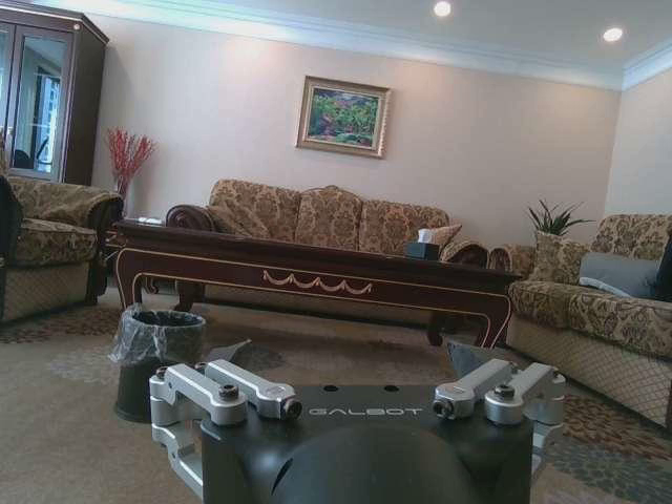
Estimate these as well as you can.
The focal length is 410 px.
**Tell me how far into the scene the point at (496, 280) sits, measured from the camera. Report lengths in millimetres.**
Around 1744 millimetres

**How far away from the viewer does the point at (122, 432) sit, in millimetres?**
Around 1025 millimetres

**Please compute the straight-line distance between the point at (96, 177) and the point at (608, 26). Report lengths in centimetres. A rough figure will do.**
Around 453 centimetres

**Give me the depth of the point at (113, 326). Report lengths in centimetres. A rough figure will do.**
Around 199 centimetres

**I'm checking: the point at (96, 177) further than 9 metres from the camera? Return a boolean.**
False

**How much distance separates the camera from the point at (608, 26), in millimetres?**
Around 3292 millimetres

